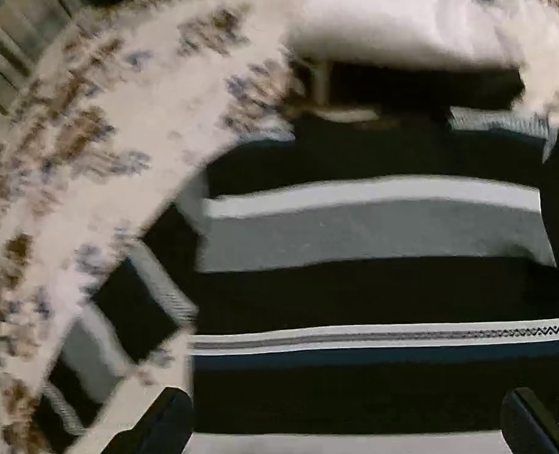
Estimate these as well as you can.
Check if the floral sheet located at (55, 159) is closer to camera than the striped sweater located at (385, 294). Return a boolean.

False

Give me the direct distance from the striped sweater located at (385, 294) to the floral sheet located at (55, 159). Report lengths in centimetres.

72.9

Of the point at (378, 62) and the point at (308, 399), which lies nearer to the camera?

point at (308, 399)

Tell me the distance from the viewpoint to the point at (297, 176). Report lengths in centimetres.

46.1

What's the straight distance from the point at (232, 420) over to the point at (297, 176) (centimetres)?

29.3

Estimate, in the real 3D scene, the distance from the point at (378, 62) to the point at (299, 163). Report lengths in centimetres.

16.0

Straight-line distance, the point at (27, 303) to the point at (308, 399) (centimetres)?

53.4

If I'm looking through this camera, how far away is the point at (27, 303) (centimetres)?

55.3

